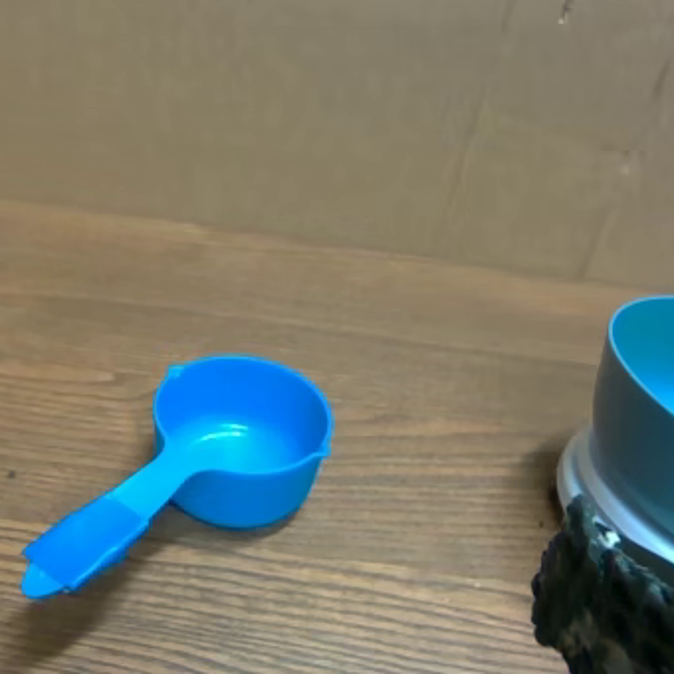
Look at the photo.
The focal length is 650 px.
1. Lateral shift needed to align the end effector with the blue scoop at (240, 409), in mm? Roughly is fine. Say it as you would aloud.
Left: five millimetres.
